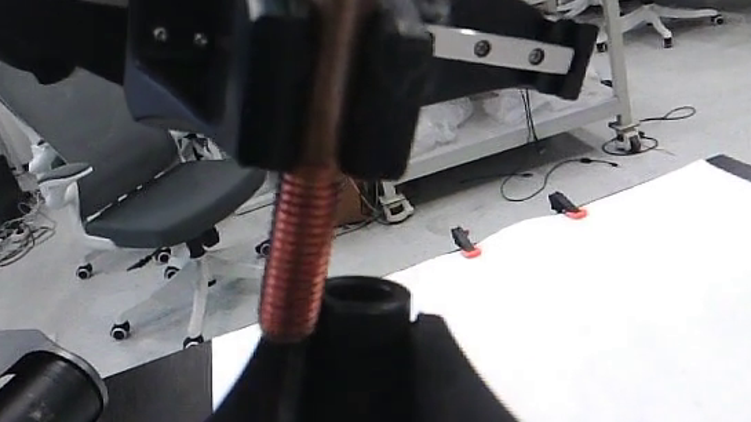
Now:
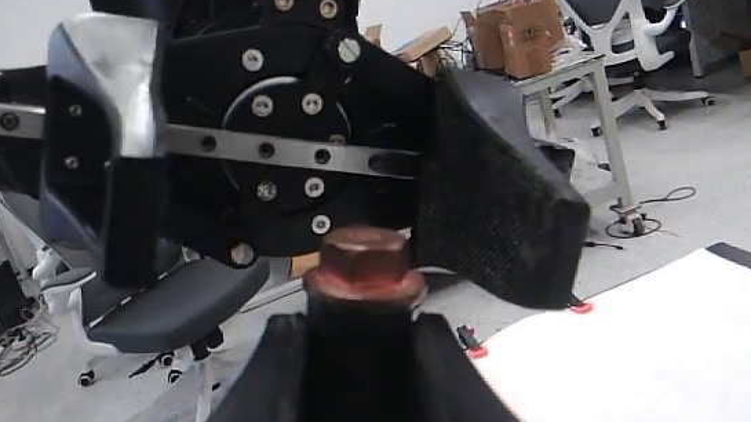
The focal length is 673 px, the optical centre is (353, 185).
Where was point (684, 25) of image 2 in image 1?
out of view
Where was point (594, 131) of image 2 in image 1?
[599, 47]
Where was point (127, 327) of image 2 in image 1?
[124, 222]
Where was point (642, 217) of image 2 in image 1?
[640, 135]
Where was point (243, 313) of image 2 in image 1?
[238, 216]
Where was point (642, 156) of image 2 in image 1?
[646, 74]
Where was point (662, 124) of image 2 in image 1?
[668, 42]
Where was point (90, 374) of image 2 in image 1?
[88, 267]
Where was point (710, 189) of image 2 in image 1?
[710, 109]
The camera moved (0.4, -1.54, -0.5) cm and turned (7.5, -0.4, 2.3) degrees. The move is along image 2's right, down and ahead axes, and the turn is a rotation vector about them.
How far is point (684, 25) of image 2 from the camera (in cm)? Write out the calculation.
In image 1: out of view, so can't triangulate
Depth by eye ≈ 384.8 cm
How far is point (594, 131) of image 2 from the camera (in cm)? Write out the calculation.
In image 1: (599, 47)
Lens distortion: small
Corrected for the turn = (599, 47) rotated by (-7.5, 0.4, -2.3) degrees = (596, 127)
Shift in y = 127 - 131 = -4 px, too small to triangulate
Depth by eye ≈ 353.3 cm
